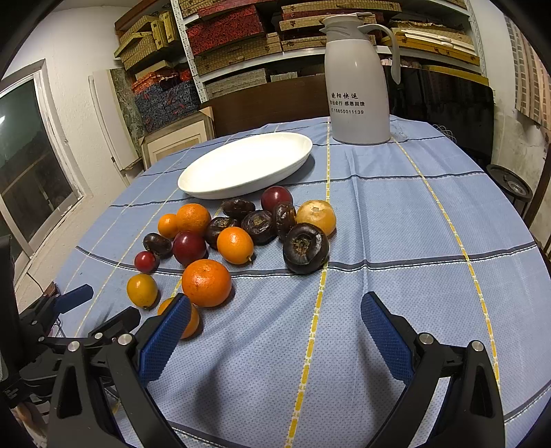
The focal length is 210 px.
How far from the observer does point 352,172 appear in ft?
1.004

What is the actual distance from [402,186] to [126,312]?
13.83 inches

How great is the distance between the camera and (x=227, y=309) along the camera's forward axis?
0.181 metres

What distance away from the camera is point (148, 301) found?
0.187 m

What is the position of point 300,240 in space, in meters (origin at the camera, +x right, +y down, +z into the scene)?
(0.021, 0.005, 0.190)

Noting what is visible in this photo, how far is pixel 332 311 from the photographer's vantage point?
15.7 centimetres

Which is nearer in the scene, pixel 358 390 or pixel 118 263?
pixel 358 390

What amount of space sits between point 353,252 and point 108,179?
157.8 centimetres

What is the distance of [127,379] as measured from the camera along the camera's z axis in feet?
0.140

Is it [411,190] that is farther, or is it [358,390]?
[411,190]

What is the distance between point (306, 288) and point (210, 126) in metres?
1.270

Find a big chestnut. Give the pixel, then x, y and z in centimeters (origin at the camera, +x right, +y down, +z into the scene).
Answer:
[305, 248], at (2.6, 1.2, 18.6)

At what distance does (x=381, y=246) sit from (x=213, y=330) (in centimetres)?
17.6

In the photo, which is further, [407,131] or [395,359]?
[407,131]

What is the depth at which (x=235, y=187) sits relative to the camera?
11.01 inches

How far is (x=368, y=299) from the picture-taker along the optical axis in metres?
0.101

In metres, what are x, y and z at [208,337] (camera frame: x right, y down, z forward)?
(-0.059, 0.089, 0.161)

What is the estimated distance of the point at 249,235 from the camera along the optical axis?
0.746ft
